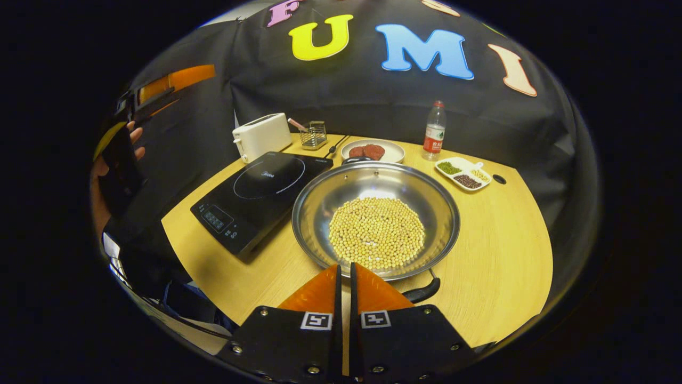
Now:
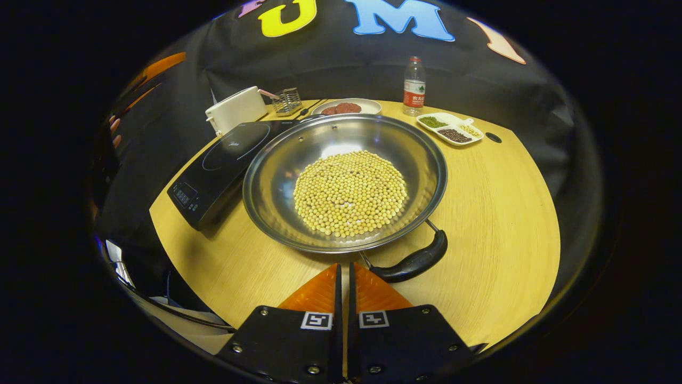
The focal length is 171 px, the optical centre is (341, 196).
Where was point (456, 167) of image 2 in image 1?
[467, 212]
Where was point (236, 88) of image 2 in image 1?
[259, 109]
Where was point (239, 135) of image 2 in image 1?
[270, 164]
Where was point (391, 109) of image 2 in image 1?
[412, 154]
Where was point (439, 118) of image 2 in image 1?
[454, 163]
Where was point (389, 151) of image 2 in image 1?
[415, 202]
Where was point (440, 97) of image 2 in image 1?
[455, 139]
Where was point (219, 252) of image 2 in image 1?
[258, 280]
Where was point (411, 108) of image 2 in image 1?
[430, 153]
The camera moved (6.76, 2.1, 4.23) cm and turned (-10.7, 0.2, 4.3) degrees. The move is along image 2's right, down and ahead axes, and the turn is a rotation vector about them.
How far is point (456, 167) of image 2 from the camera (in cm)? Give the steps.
Match in image 1: (467, 212)
Lens distortion: too large to triangulate
Depth ≈ 26.6 cm
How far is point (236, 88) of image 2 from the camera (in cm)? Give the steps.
Match in image 1: (259, 109)
Lens distortion: too large to triangulate
Depth ≈ 58.1 cm
